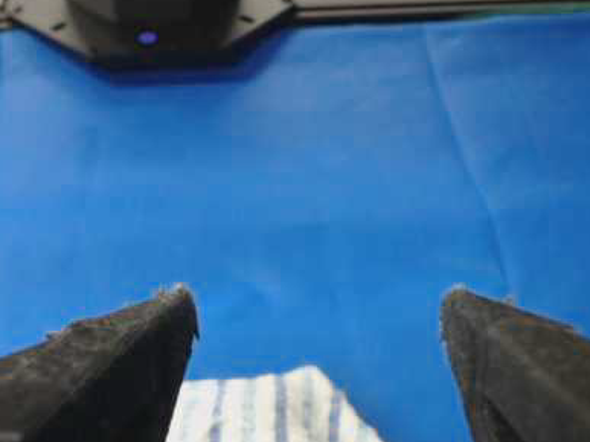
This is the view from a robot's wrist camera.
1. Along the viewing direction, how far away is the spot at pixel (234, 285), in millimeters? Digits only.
520
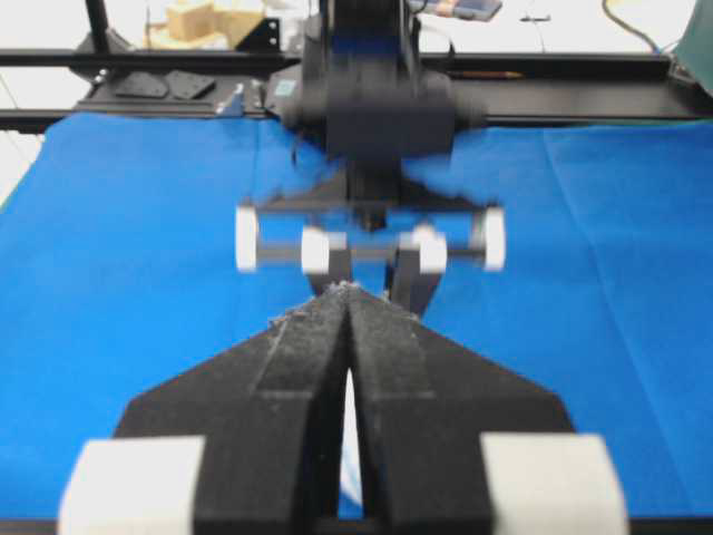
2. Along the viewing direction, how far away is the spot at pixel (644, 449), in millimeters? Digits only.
430
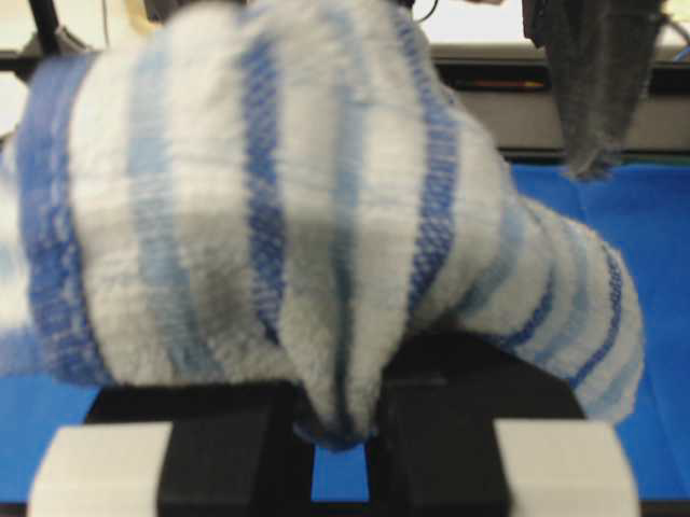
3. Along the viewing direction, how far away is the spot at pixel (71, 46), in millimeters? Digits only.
737
